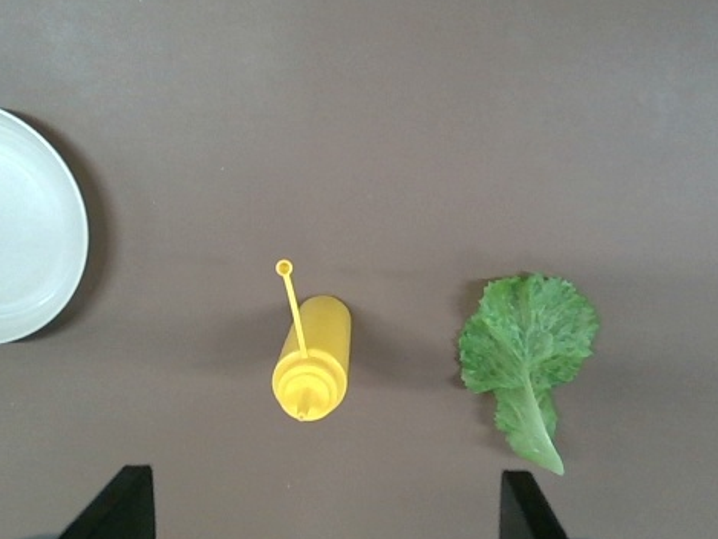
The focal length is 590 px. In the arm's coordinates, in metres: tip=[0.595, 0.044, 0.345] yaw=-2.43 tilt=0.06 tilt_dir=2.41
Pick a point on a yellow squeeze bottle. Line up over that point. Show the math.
Yellow squeeze bottle: at (314, 360)
Where the gripper would land: (351, 267)
Offset right in the picture ≈ -0.022 m
Offset up in the picture ≈ -0.034 m
Picture right, in the arm's axes = (cos(yaw), sin(yaw)) = (cos(-2.43), sin(-2.43)) = (-0.757, -0.653)
Picture up, in the arm's axes = (-sin(yaw), cos(yaw)) = (0.653, -0.757)
Move = offset right × picture right + offset up × picture up = -0.022 × (-0.757, -0.653) + (-0.034) × (0.653, -0.757) = (-0.006, 0.040) m
Target = tip + move = (0.595, 0.044) + (-0.006, 0.040) = (0.589, 0.084) m
Distance to move = √((-0.006)² + 0.040²) = 0.040 m
Lined up before moving (within 0.02 m)? 0.040 ≥ 0.02, so no
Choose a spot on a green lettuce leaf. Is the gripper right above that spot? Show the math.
Green lettuce leaf: at (525, 342)
Where the gripper would land: (351, 267)
Offset right in the picture ≈ 0.146 m
Offset up in the picture ≈ -0.064 m
Picture right, in the arm's axes = (cos(yaw), sin(yaw)) = (cos(-2.43), sin(-2.43)) = (-0.757, -0.653)
Picture up, in the arm's axes = (-sin(yaw), cos(yaw)) = (0.653, -0.757)
Move = offset right × picture right + offset up × picture up = 0.146 × (-0.757, -0.653) + (-0.064) × (0.653, -0.757) = (-0.152, -0.047) m
Target = tip + move = (0.595, 0.044) + (-0.152, -0.047) = (0.443, -0.003) m
Distance to move = √((-0.152)² + (-0.047)²) = 0.159 m
Lined up (within 0.02 m)? 0.159 ≥ 0.02, so no
